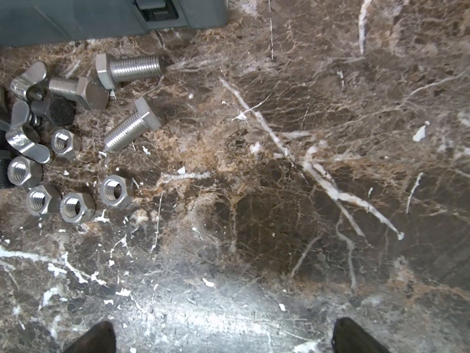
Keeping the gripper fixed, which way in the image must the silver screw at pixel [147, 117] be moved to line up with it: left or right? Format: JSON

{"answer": "right"}

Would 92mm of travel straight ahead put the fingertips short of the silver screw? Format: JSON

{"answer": true}

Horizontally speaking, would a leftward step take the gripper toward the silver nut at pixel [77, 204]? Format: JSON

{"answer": true}

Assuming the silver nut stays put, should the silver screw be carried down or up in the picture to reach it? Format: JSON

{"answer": "down"}

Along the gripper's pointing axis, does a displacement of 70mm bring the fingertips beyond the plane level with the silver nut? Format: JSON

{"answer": false}

